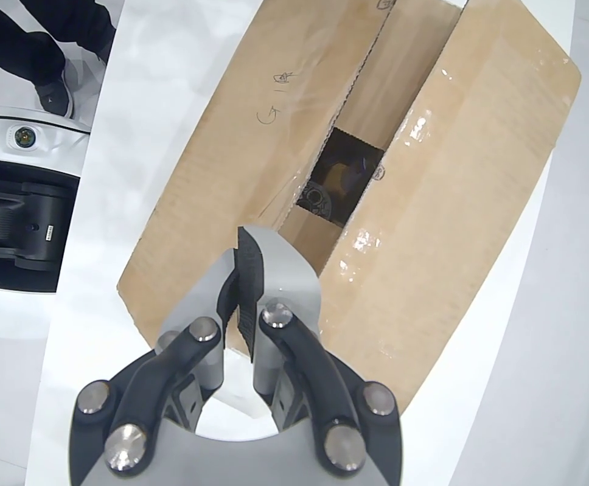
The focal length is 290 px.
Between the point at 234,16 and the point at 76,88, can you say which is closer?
the point at 234,16

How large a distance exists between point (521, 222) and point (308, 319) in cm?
44.4

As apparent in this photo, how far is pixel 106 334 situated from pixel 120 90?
1.081 ft

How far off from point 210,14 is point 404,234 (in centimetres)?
39.0

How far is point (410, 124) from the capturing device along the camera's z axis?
15.8cm

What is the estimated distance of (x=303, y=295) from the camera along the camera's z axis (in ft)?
0.30

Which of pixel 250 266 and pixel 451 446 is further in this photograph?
pixel 451 446

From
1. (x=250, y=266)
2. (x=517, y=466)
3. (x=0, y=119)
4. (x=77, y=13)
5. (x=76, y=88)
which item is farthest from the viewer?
(x=517, y=466)

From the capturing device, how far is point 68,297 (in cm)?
35.2

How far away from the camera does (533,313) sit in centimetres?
107.9

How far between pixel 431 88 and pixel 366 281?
0.11 meters

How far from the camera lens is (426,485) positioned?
421 millimetres

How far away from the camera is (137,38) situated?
1.130 feet

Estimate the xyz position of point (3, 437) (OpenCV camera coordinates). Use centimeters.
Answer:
(-91.4, 62.8, 76.7)

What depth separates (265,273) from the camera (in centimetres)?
9.3

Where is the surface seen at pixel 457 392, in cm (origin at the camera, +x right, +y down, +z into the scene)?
(21.6, 20.1, 42.2)

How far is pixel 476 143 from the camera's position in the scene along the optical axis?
184mm

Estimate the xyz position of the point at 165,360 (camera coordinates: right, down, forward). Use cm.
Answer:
(-3.3, 3.0, 7.1)

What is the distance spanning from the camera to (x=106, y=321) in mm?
364

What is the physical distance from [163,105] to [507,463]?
154.4 centimetres

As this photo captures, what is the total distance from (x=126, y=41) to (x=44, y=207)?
527 millimetres

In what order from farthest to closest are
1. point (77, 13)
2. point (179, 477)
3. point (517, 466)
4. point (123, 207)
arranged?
1. point (517, 466)
2. point (77, 13)
3. point (123, 207)
4. point (179, 477)

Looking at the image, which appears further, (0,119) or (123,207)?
(0,119)
